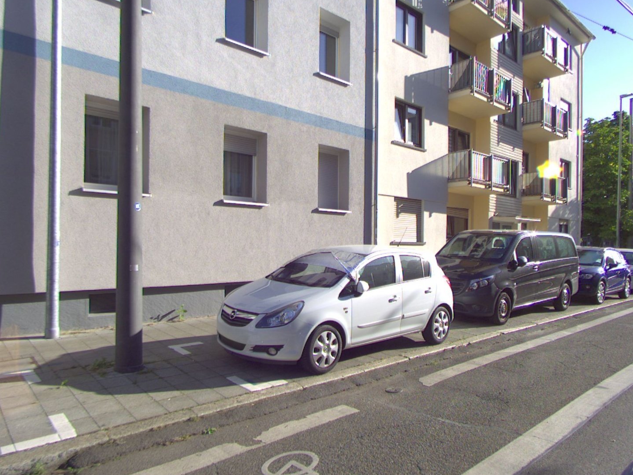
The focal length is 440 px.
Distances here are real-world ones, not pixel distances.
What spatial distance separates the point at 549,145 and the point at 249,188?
1606 cm

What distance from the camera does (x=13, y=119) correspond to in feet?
20.1

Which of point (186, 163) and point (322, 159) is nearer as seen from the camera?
point (186, 163)

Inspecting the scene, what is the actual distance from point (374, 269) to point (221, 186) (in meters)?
3.57

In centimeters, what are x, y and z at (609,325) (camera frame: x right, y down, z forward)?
(591, 171, 909)

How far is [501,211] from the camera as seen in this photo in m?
16.6

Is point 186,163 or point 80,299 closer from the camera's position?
point 80,299

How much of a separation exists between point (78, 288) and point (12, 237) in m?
1.15

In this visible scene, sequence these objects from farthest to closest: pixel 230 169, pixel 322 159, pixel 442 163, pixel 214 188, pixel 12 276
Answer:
pixel 442 163
pixel 322 159
pixel 230 169
pixel 214 188
pixel 12 276

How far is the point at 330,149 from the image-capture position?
430 inches

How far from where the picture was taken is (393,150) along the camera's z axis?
12358 mm

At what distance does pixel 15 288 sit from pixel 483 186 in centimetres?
1325

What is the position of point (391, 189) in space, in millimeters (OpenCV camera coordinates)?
(2052, -1285, 12233)

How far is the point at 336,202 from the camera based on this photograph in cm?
1110

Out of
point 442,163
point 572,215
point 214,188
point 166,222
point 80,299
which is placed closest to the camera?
point 80,299

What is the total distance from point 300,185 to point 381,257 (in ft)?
12.5

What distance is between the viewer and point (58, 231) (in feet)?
20.7

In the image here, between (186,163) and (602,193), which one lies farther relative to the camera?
(602,193)

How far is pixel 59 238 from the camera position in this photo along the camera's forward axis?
6.50m

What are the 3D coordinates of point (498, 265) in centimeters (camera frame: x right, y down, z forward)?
(361, 53, 887)

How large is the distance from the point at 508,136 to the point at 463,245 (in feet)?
30.1

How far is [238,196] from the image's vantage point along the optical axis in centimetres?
917

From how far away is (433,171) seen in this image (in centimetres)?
1372
